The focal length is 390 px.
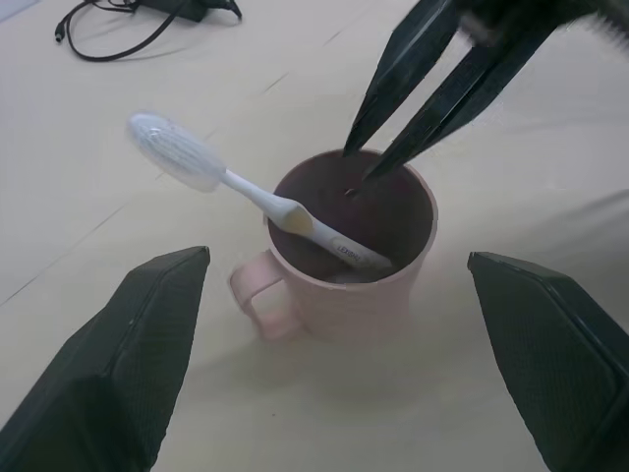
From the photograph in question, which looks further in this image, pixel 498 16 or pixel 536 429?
pixel 498 16

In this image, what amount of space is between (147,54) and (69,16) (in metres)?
0.133

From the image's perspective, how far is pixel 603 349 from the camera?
60mm

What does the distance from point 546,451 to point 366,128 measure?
105 millimetres

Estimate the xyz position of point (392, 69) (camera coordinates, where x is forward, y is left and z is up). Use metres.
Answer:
(0.115, -0.024, 0.051)

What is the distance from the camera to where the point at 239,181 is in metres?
0.183

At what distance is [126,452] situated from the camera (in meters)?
0.062

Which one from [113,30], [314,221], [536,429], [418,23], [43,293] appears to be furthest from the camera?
[113,30]

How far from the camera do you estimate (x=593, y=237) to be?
0.898 ft

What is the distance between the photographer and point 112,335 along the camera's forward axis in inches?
2.41

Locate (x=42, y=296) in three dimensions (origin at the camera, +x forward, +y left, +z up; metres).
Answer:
(0.298, 0.210, -0.044)

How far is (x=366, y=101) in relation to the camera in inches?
5.12

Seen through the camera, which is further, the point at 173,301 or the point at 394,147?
the point at 394,147

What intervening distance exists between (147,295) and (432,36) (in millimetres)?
105

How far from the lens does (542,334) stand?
7.2 cm

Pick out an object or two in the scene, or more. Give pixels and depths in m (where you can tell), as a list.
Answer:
- toothbrush [246,192]: 0.184 m
- mug [359,307]

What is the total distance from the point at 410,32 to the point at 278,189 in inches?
4.14

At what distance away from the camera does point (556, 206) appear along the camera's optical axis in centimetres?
28.9
